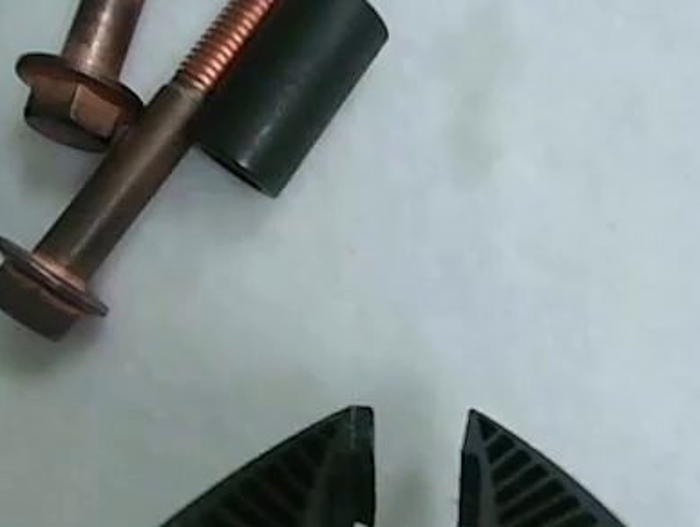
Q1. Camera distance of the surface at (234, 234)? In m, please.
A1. Approximately 0.146 m

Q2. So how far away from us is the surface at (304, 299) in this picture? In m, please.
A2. Approximately 0.143 m

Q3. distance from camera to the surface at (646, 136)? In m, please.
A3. Approximately 0.140 m

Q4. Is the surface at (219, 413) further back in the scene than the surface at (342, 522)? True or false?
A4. True

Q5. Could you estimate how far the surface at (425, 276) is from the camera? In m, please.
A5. Approximately 0.141 m

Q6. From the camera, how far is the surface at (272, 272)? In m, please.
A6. Approximately 0.144 m

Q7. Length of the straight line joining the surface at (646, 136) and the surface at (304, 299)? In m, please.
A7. Approximately 0.066 m

